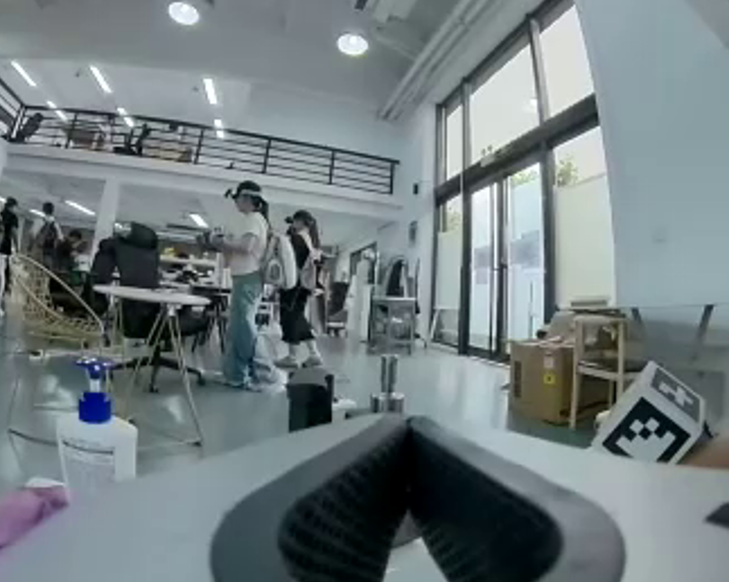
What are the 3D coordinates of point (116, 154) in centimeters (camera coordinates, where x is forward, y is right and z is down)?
(473.7, -418.7, -210.4)

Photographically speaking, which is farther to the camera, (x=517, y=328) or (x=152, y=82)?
(x=152, y=82)

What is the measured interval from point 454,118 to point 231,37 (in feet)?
14.051

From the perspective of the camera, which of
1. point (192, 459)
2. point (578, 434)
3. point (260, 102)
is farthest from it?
point (260, 102)

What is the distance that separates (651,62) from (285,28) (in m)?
5.578

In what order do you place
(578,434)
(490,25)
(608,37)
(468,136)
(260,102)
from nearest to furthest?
(578,434), (608,37), (490,25), (468,136), (260,102)

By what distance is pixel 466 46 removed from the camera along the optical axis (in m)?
3.982

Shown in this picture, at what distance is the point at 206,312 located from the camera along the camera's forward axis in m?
3.925

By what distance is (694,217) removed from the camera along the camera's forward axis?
1.528m

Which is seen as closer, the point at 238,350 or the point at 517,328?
the point at 238,350

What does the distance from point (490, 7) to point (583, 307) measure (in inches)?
157.72

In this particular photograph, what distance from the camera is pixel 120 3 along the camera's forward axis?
397.6cm

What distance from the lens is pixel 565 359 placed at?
183.4 cm

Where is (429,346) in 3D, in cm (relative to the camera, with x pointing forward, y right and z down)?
(526.6, 100.9, 87.9)

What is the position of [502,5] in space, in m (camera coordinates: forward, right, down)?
(3.119, 1.687, -3.549)

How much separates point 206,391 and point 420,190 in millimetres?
4470

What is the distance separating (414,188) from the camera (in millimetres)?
5685

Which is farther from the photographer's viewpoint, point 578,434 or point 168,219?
point 168,219

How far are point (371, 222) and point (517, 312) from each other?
3815 millimetres

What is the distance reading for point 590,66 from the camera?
2172 millimetres

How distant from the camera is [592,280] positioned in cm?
266.2

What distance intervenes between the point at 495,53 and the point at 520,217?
8.617ft

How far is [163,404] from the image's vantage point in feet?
6.211
